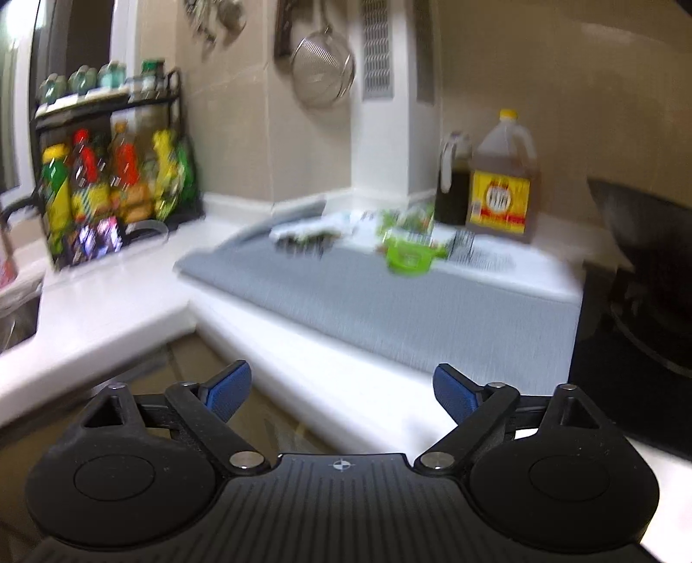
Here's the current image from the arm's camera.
Q1. Verify: pixel 574,393 has smaller depth from the camera than pixel 514,103. Yes or no?
A1. Yes.

Q2. Verify: pixel 248,286 has smaller depth from the camera than pixel 313,262. Yes or no?
A2. Yes.

Q3. Verify: pixel 116,435 has smaller depth from the camera than pixel 289,229. Yes or no?
A3. Yes.

Q4. How much distance separates the camera from pixel 597,258? Report lengths in inches.
A4. 20 inches.

Q5. Compute the norm of the vector from pixel 574,393 to pixel 597,258. Report lengths in inches.
A5. 24 inches.

